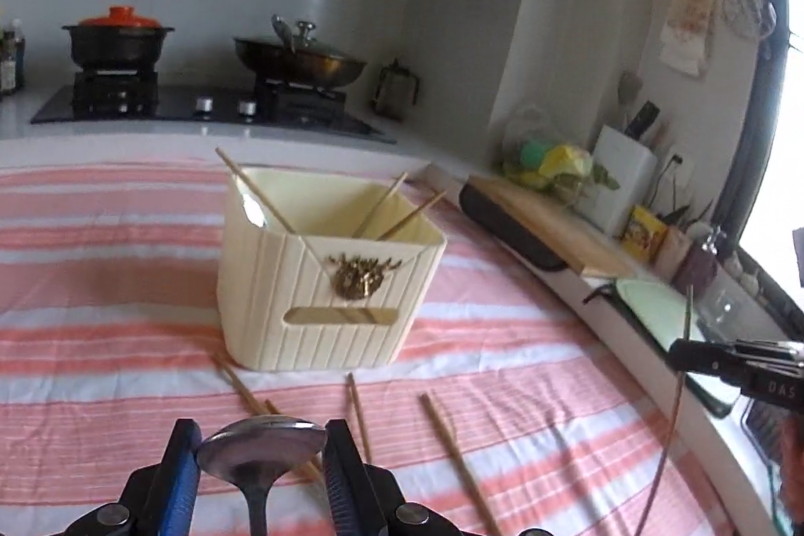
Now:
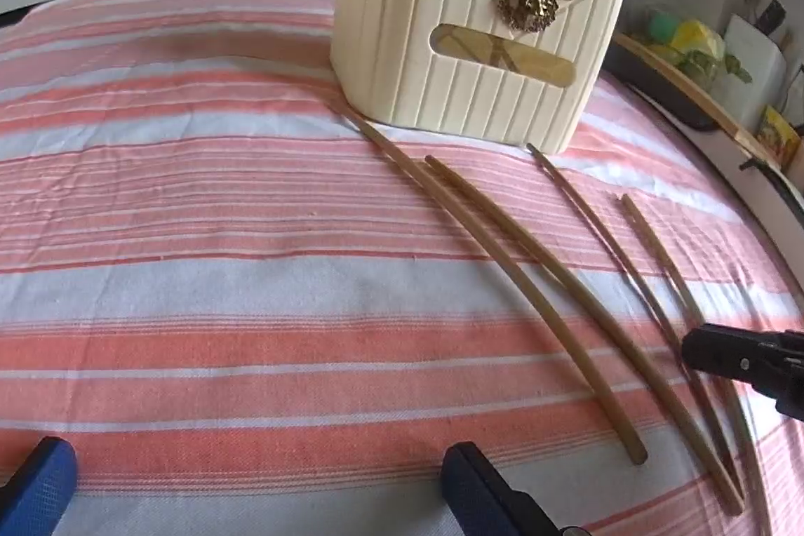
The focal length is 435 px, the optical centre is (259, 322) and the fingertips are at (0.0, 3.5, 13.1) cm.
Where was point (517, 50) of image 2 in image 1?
[351, 310]
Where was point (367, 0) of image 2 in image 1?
[240, 286]
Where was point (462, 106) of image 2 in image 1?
[309, 352]
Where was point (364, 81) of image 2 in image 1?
[237, 339]
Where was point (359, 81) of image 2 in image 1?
[234, 338]
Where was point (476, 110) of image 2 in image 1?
[319, 353]
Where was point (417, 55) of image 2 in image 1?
[274, 329]
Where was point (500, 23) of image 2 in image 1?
[337, 298]
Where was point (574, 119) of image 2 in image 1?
[403, 335]
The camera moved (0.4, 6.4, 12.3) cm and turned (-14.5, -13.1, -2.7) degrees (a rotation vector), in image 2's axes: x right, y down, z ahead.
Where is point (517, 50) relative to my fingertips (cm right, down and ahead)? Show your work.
Same point in image 1: (351, 310)
Lens distortion: too large to triangulate
Depth ≈ 16.9 cm
Right of the camera ≈ 13.9 cm
Down from the camera ≈ -14.6 cm
Offset = (right, down, depth) − fingertips = (13.9, -14.6, 16.9) − (0.0, 3.5, 13.1) = (13.9, -18.1, 3.8) cm
Between the fingers? no
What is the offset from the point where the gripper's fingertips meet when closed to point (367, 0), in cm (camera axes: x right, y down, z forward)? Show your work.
Same point in image 1: (240, 286)
Lens distortion: too large to triangulate
Depth ≈ 17.8 cm
Right of the camera ≈ 5.7 cm
Down from the camera ≈ -17.0 cm
Offset = (right, down, depth) − fingertips = (5.7, -17.0, 17.8) − (0.0, 3.5, 13.1) = (5.7, -20.5, 4.7) cm
Between the fingers? no
